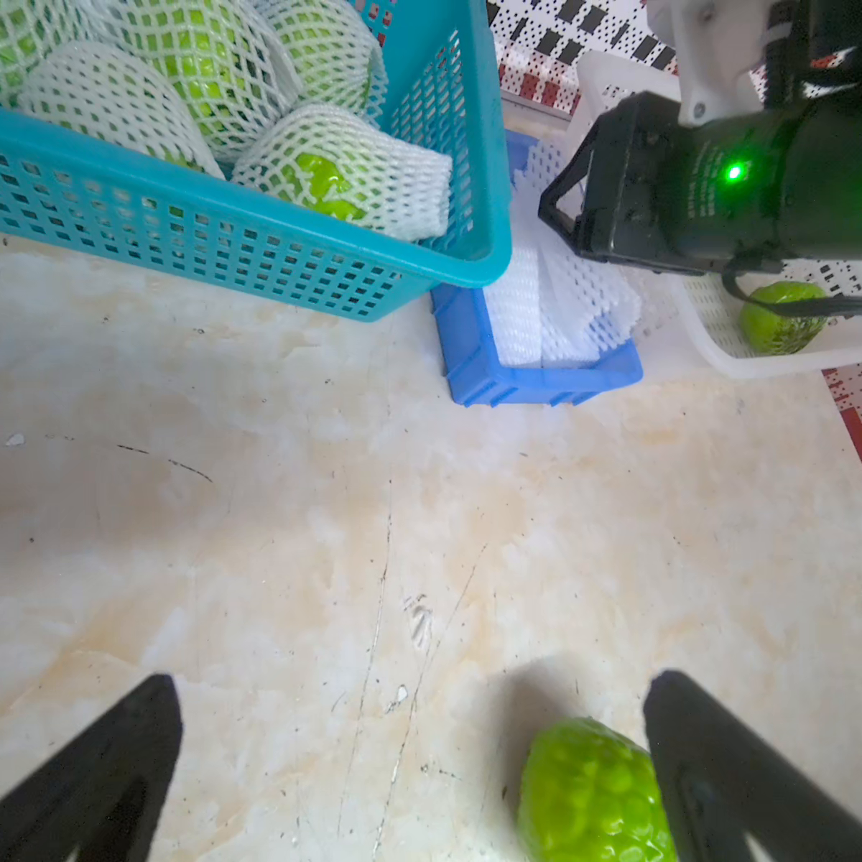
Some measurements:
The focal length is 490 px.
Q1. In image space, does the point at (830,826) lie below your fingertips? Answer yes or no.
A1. yes

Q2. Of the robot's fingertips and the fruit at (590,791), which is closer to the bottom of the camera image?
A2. the fruit at (590,791)

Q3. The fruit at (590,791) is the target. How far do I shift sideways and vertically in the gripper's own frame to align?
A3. 8.2 cm right, 15.5 cm down

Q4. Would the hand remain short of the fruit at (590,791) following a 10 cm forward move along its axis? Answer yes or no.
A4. no

